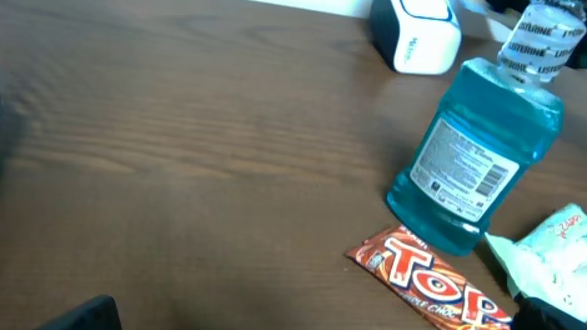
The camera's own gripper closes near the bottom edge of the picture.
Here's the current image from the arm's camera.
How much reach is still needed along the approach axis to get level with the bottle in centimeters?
16.0

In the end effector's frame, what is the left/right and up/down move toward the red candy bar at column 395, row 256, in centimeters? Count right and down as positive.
(5.5, 9.6)

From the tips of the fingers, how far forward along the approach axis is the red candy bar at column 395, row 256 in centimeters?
15.1

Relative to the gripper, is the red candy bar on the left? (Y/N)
N

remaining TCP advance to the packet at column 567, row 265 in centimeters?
16.1

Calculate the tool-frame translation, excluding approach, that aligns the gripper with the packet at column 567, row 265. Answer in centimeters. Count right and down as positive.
(18.3, 11.2)

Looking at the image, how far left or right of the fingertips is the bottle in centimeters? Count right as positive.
10.9

